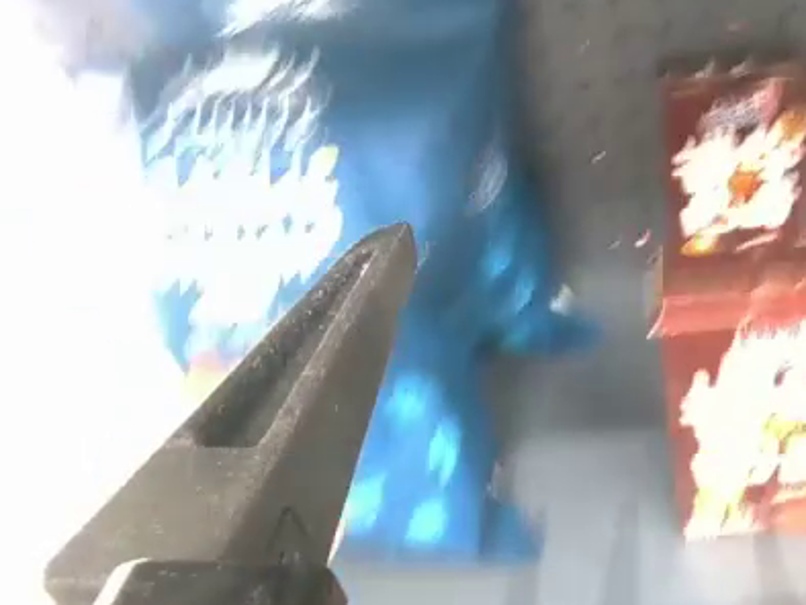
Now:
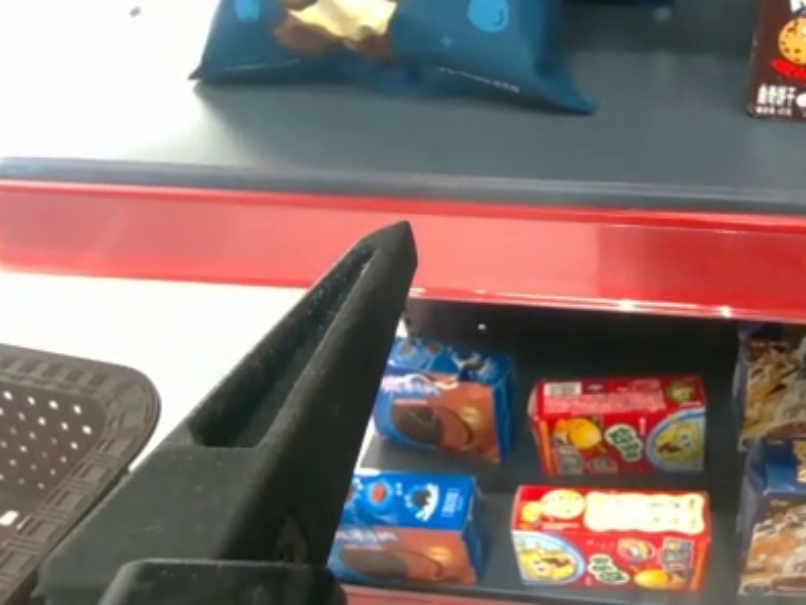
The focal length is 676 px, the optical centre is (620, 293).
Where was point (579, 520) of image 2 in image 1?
out of view
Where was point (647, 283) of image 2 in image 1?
out of view
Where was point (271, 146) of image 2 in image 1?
out of view
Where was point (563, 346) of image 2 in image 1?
hidden
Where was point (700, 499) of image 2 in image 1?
out of view
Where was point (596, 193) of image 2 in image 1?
out of view
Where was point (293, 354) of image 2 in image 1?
on the gripper
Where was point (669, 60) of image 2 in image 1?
[597, 450]
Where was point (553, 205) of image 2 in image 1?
out of view
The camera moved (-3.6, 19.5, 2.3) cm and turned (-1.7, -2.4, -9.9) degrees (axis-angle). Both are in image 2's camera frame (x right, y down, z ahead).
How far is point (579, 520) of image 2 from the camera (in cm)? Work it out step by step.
In image 1: out of view, so can't triangulate
Estimated depth ~ 49.1 cm
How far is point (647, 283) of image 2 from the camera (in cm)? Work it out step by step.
In image 1: out of view, so can't triangulate
Estimated depth ~ 26.4 cm
